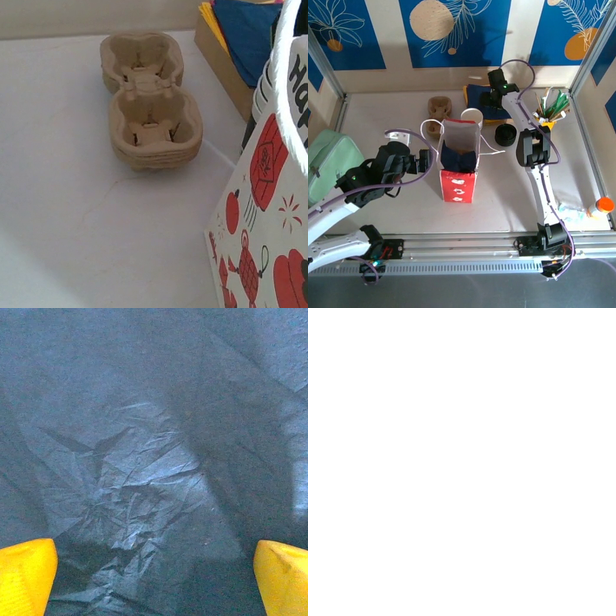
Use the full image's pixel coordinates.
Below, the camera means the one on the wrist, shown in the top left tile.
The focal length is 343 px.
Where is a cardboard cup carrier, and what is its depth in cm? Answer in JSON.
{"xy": [145, 96], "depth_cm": 41.4}
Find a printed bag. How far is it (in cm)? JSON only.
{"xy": [305, 262], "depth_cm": 16.9}
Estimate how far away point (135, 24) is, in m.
0.602
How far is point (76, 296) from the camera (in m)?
0.347
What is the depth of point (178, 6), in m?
0.590
